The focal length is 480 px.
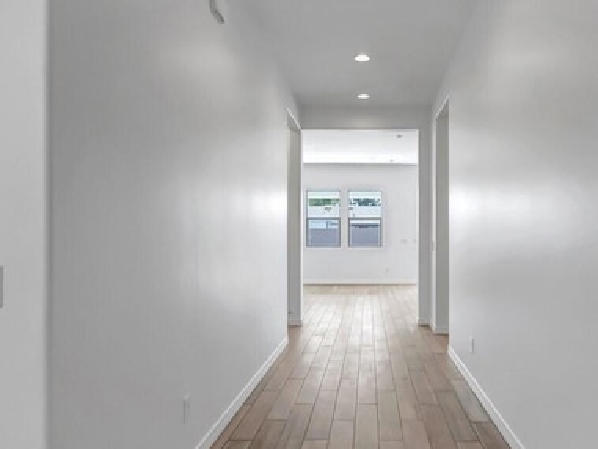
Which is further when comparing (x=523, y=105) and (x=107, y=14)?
(x=523, y=105)

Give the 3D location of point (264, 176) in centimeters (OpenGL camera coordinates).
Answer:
(-26, 39, -404)

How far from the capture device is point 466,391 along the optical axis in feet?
11.0

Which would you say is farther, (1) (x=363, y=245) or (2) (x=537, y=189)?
(1) (x=363, y=245)

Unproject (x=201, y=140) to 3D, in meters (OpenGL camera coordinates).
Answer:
(-0.47, 0.42, -2.54)

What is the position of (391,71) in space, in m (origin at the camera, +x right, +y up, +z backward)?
(0.94, 1.51, -4.73)

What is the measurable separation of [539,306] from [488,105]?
4.82ft

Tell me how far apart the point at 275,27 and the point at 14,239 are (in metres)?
2.99

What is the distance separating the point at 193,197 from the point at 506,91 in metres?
1.76

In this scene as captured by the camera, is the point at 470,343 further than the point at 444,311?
No

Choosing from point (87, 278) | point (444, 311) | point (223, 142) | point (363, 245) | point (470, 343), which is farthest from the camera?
point (363, 245)

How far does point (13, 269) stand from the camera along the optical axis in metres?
1.38

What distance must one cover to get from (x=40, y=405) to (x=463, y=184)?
3.23 metres

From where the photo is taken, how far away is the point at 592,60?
1530 mm

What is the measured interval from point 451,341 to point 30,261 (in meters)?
3.80

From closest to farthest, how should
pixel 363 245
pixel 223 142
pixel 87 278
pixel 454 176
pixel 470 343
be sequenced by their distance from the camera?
pixel 87 278
pixel 223 142
pixel 470 343
pixel 454 176
pixel 363 245

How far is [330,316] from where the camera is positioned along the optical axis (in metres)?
6.73

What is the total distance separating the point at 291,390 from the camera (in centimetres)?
355

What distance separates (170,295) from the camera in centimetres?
214

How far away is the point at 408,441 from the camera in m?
2.56

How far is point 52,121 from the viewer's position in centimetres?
141

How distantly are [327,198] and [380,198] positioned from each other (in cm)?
119

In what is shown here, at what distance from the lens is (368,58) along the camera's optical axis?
4.43m
